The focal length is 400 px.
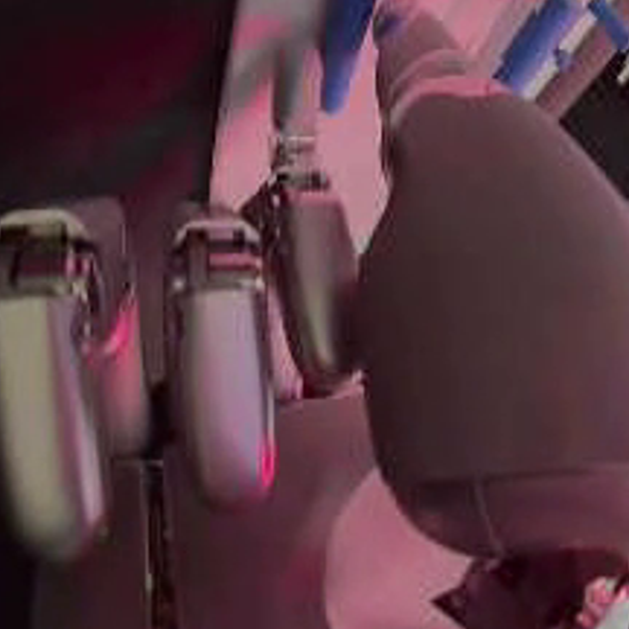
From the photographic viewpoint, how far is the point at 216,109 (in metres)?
0.122

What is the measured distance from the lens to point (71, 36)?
0.073 m

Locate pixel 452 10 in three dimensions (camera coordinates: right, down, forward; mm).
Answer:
(61, -105, 140)

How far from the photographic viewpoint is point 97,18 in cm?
7.3

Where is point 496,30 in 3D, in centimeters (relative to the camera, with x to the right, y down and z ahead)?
(8.9, -10.7, 15.2)

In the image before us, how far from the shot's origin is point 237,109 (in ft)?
0.407

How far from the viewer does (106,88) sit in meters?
0.091

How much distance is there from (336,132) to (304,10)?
2.91 inches

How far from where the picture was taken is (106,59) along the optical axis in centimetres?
8.4

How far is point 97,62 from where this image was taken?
83 millimetres

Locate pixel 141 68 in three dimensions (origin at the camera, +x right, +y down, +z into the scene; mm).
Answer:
(-49, -50, 92)

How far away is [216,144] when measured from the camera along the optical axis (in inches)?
5.28

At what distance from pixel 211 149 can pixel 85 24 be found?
6.6cm

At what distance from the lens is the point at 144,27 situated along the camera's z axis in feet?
0.270
